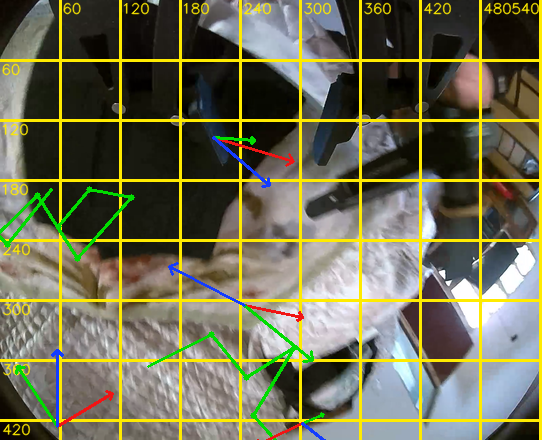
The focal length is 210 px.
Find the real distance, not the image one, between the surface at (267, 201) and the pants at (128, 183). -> approx 14.7 centimeters
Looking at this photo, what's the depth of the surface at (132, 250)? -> The surface at (132, 250) sits about 17.0 centimeters away.
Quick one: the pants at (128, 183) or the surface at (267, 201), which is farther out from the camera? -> It would be the surface at (267, 201).
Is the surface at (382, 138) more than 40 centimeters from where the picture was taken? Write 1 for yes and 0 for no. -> 0
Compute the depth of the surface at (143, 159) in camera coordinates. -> 12.8 centimeters, roughly.
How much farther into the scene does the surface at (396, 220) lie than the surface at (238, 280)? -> The gap is 7.2 centimeters.
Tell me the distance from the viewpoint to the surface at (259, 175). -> I'd say 20.0 centimeters.
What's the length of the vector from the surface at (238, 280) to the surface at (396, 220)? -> Approximately 36.1 centimeters.
